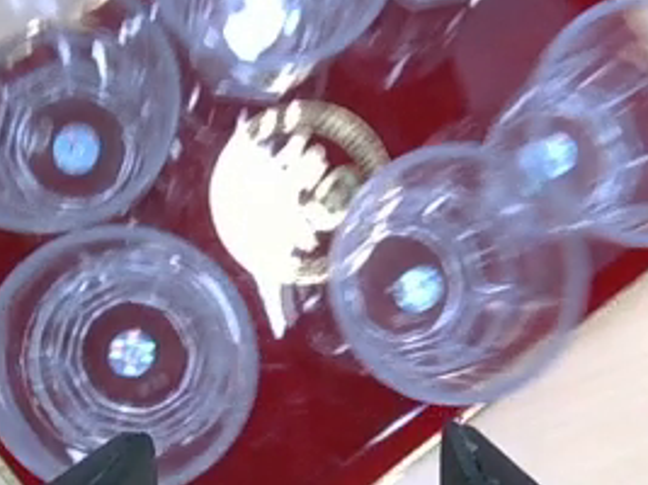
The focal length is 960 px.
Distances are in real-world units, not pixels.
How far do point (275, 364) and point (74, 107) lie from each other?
99 millimetres

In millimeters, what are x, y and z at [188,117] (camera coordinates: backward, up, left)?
(-301, 38, 42)

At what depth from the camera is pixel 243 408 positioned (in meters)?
0.289

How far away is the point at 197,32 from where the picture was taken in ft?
0.974

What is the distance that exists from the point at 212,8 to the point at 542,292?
134mm

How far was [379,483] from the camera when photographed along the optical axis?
0.295m

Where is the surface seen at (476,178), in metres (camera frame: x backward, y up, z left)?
(-0.307, 0.020, -0.048)

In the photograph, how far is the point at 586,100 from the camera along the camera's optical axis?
0.313 metres

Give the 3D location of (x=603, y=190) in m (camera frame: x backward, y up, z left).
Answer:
(-0.309, 0.016, -0.089)

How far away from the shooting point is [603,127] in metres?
0.312

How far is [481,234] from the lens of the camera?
30.3cm

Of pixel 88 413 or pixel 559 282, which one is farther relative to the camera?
pixel 559 282

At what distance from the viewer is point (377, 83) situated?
1.027 ft

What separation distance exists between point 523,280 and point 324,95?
0.086 meters

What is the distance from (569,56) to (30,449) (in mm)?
207

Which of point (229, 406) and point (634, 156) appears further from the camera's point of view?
point (634, 156)

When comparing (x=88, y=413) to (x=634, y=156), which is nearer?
(x=88, y=413)

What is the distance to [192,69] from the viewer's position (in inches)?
11.82

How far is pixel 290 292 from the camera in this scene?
30.3cm

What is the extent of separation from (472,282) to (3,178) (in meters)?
0.143

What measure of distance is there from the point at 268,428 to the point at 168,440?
0.032 metres
